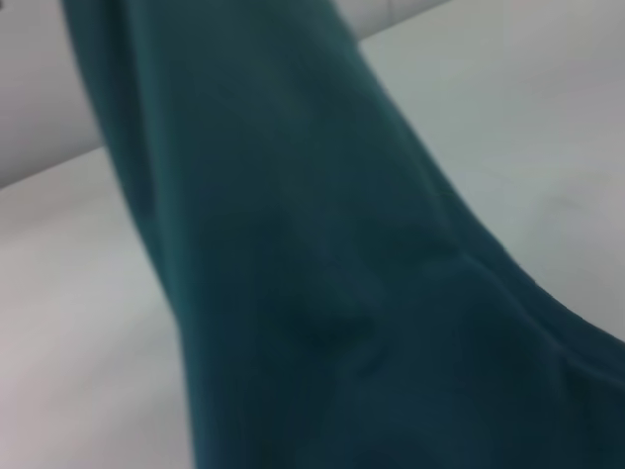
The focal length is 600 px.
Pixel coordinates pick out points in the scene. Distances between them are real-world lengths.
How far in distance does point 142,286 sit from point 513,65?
1.393 feet

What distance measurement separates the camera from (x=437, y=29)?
29.18 inches

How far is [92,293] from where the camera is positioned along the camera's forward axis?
1.366ft

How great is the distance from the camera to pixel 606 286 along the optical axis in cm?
33.0

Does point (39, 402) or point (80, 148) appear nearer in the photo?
point (39, 402)

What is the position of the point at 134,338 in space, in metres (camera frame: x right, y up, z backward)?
(-0.108, -0.063, -0.366)

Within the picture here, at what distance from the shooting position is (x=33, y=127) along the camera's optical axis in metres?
0.600

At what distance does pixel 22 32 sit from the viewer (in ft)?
1.833

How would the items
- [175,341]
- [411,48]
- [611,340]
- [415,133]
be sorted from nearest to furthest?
[611,340] < [175,341] < [415,133] < [411,48]

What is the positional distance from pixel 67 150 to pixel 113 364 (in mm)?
348

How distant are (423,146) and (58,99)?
364mm

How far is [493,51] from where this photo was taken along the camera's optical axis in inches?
25.39

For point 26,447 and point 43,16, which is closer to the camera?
point 26,447

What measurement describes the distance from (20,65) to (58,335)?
0.311 meters

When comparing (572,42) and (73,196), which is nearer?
(73,196)

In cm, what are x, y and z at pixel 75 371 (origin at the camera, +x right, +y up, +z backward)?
(-13.7, -8.0, -35.2)

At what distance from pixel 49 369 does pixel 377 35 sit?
58.2 centimetres

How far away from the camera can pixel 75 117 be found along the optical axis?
2.027ft

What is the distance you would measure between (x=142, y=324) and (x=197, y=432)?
0.110 m

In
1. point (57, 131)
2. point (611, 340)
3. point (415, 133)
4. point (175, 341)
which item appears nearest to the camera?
point (611, 340)

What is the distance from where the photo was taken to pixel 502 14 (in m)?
0.738

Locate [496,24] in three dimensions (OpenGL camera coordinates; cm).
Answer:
(21.8, 24.8, -71.2)

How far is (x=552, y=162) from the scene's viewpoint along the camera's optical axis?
1.451 feet
